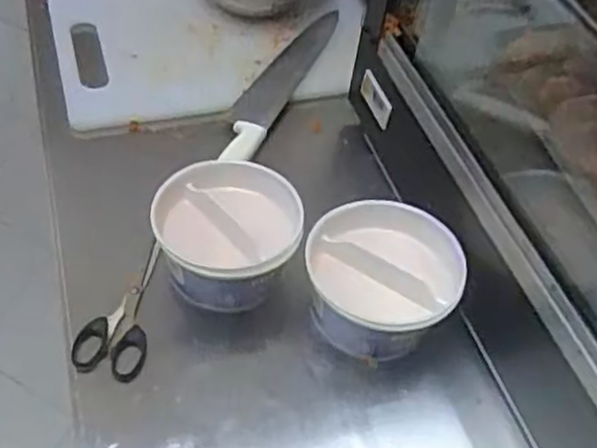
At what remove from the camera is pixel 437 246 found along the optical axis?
2.078ft

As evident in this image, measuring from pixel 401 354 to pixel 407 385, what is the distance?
2.6 cm

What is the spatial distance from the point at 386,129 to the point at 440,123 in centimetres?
9.0

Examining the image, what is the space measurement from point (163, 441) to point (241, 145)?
0.341 metres

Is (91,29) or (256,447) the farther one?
(91,29)

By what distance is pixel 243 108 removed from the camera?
31.56 inches

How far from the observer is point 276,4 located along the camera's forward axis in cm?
88.7

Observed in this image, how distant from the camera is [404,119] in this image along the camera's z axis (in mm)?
706

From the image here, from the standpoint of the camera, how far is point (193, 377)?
0.609m

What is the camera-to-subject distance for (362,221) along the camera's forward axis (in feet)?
2.147

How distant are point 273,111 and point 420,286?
282 millimetres

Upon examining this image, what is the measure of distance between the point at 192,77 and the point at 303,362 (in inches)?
14.90

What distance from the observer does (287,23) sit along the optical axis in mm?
894

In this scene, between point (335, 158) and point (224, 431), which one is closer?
point (224, 431)

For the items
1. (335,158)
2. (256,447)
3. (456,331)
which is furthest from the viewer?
(335,158)

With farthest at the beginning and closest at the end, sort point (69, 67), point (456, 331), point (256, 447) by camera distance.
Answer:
1. point (69, 67)
2. point (456, 331)
3. point (256, 447)

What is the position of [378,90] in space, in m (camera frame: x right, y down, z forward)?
(0.076, -0.130, 0.737)

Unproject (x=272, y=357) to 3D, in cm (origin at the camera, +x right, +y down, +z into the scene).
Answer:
(-2.3, 11.5, 62.9)

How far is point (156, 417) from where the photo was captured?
57.8cm

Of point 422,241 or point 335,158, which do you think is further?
point 335,158

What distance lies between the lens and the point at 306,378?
0.619 meters

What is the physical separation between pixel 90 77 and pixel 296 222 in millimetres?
352

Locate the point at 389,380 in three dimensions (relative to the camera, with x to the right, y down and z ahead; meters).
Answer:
(0.074, 0.131, 0.622)
